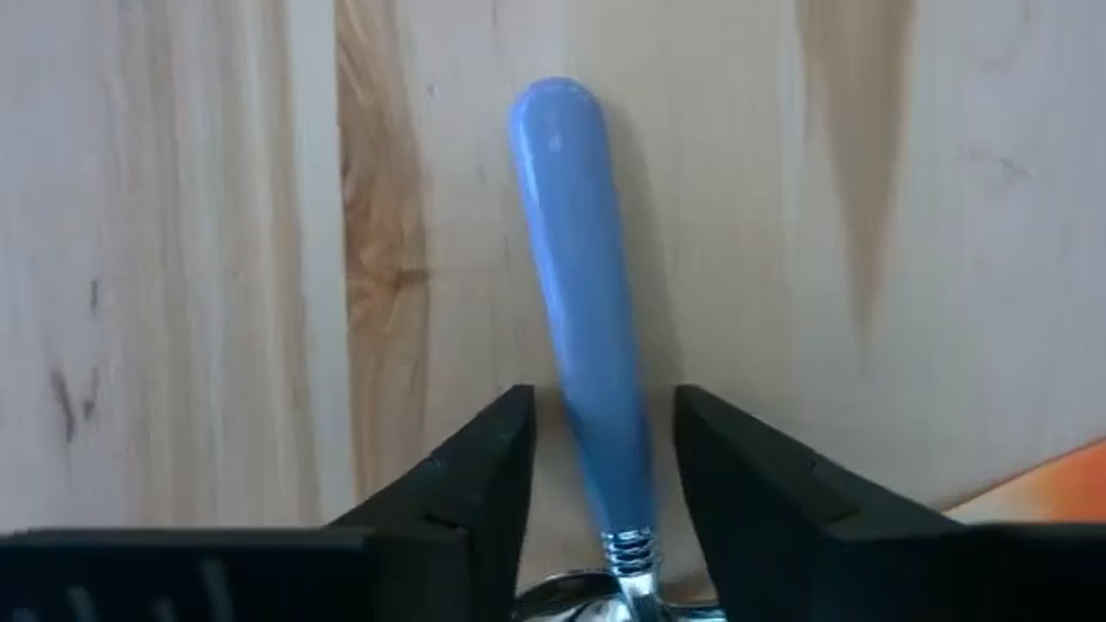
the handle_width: 1.3cm
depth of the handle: 8.5cm
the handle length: 7.4cm
